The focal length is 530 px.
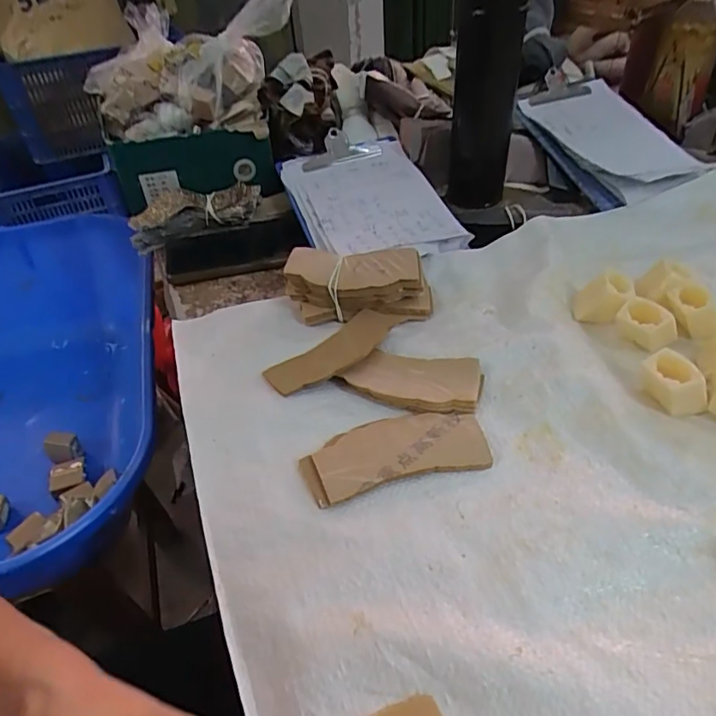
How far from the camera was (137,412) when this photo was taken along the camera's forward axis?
0.737 metres

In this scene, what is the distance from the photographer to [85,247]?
817 mm

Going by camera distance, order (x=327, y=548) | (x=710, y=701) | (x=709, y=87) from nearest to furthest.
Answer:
(x=710, y=701) → (x=327, y=548) → (x=709, y=87)

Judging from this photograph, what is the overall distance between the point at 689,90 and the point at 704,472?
601 mm

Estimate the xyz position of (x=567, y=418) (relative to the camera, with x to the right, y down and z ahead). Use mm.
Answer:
(145, 42, 369)

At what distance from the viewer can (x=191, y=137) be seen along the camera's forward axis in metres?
0.573

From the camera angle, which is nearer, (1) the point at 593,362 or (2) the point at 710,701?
(2) the point at 710,701

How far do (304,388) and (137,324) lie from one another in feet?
1.691

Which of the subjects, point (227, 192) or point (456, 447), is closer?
point (456, 447)

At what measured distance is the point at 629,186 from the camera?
594 millimetres

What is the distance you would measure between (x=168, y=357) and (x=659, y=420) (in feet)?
2.863

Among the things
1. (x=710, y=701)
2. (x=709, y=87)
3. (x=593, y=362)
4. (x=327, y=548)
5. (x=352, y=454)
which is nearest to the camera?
(x=710, y=701)

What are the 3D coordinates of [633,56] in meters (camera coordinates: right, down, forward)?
(0.380, -0.416, 0.738)

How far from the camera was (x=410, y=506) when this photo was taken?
331mm

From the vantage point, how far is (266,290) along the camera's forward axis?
50.9 cm

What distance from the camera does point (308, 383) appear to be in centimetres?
40.3

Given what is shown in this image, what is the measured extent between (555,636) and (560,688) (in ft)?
0.083

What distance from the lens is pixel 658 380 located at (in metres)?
0.365

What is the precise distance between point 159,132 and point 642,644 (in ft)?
2.064

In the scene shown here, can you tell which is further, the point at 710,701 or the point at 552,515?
the point at 552,515

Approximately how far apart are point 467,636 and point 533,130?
621mm

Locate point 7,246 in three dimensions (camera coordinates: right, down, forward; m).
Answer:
(-0.529, -0.168, 0.807)

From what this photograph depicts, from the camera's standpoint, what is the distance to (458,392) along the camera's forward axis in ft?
1.260
